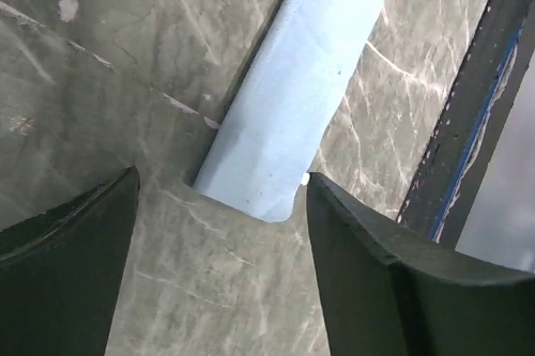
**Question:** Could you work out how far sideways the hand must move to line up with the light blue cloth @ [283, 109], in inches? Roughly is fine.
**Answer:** 1 right

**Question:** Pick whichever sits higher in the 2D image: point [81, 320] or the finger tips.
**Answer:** the finger tips

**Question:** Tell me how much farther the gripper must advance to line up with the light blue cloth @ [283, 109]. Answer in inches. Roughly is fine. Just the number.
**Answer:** 2

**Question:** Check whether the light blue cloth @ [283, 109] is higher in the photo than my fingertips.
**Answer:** yes

